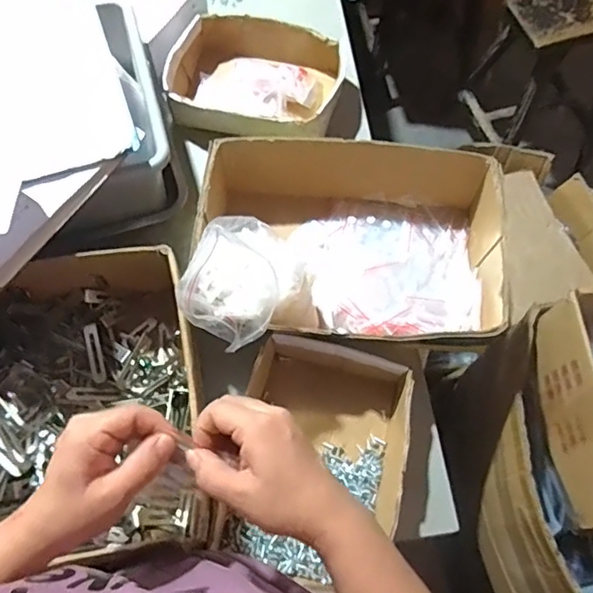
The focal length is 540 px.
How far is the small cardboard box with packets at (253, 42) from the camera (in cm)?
78.0
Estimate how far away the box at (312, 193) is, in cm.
64.6
